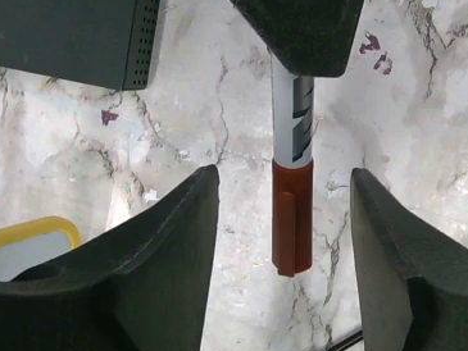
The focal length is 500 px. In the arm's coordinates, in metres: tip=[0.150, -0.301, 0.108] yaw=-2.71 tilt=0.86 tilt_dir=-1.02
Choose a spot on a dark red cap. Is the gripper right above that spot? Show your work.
Dark red cap: pixel (292, 213)
Spot straight below the gripper: (284, 179)
Offset right in the picture: about 0.005 m
Offset up in the picture: about -0.007 m
Picture right, in the arm's axes = (cos(yaw), sin(yaw)) = (cos(-2.71), sin(-2.71)) = (-0.908, -0.418)
Picture up, in the arm's axes = (-sin(yaw), cos(yaw)) = (0.418, -0.908)
Move = offset right * picture right + offset up * picture up = 0.005 * (-0.908, -0.418) + (-0.007) * (0.418, -0.908) = (-0.007, 0.004) m
Target = tip + move = (0.150, -0.301) + (-0.007, 0.004) = (0.143, -0.297) m
Distance to move = sqrt((-0.007)^2 + 0.004^2) = 0.008 m
Lined up (within 0.02 m)? 0.008 < 0.02, so yes
